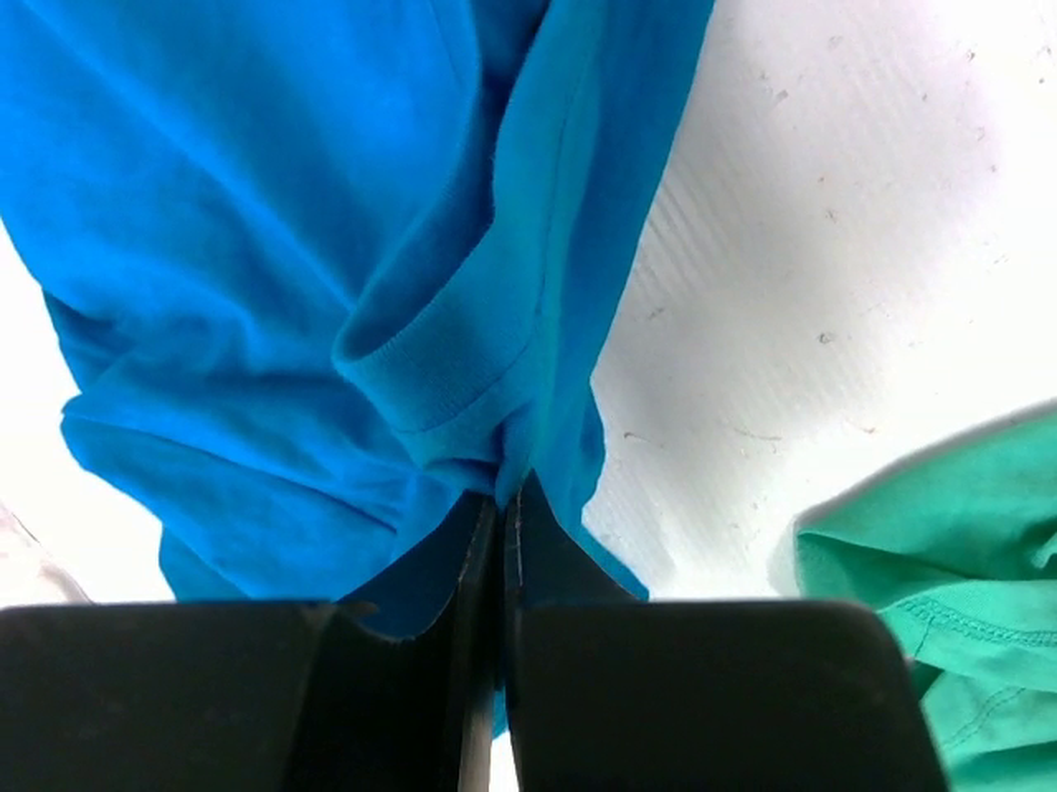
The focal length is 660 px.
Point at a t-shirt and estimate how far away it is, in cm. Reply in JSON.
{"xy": [324, 235], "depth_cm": 16.1}
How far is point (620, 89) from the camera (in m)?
0.156
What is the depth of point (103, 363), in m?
0.177
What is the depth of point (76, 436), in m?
0.167
